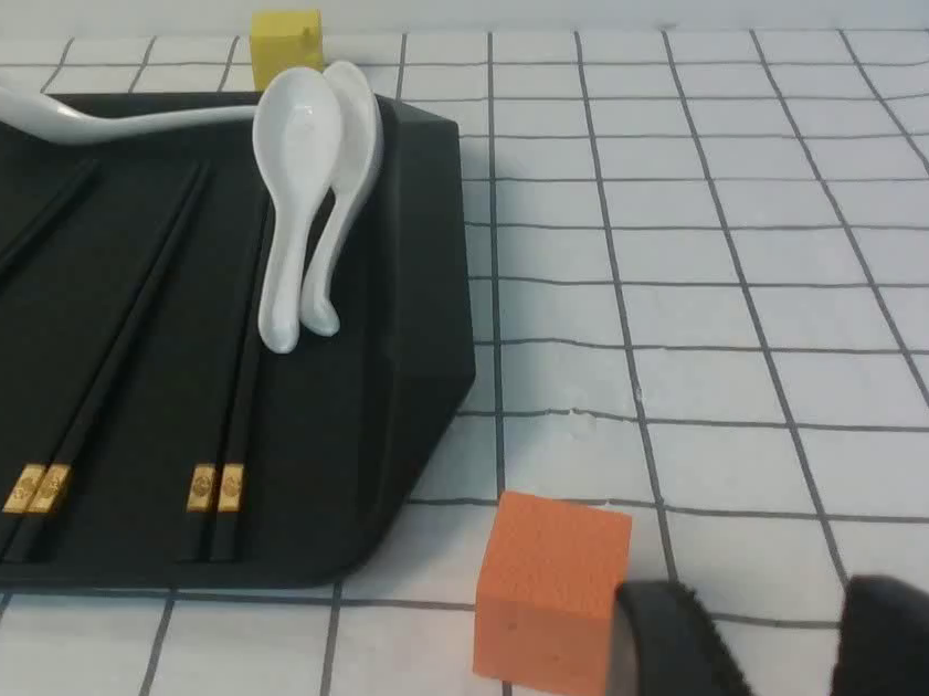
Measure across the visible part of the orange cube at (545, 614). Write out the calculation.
Physical size ≈ 4.7 cm
Edge pixels: (532, 689), (566, 502)
Size in the image = sqrt((566 - 532)^2 + (689 - 502)^2) = 190 px
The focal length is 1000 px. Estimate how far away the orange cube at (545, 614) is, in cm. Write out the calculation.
Distance = focal length * physical size / size in the image = 1000 * 4.7 / 190 = 24.7 cm
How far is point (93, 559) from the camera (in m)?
0.284
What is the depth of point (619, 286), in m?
0.371
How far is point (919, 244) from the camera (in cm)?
38.2
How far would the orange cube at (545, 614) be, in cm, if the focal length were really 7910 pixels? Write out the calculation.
Distance = focal length * physical size / size in the image = 7910 * 4.7 / 190 = 195.7 cm
